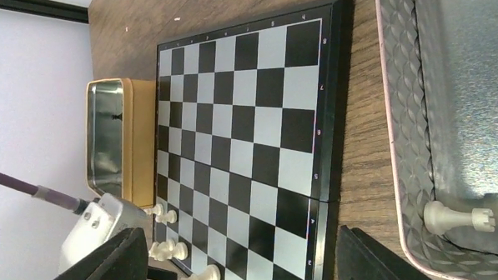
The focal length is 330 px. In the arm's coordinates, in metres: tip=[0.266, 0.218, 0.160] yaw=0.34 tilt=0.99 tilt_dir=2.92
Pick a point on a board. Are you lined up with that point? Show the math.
Board: pixel (251, 103)
Where the gripper would land if lowered straight down: (412, 203)
Error right in the picture ≈ -0.144 m
Error up in the picture ≈ 0.061 m
Picture right, in the arm's axes = (cos(yaw), sin(yaw)) = (cos(0.34), sin(0.34)) = (0.943, 0.333)
Picture up, in the arm's axes = (-sin(yaw), cos(yaw)) = (-0.333, 0.943)
Move = error right × picture right + error up × picture up = -0.144 × (0.943, 0.333) + 0.061 × (-0.333, 0.943) = (-0.156, 0.010) m
Goal = tip + move = (0.266, 0.218) + (-0.156, 0.010) = (0.110, 0.228) m
Distance to move = √((-0.156)² + 0.010²) = 0.156 m
Lined up (within 0.02 m)? 0.156 ≥ 0.02, so no
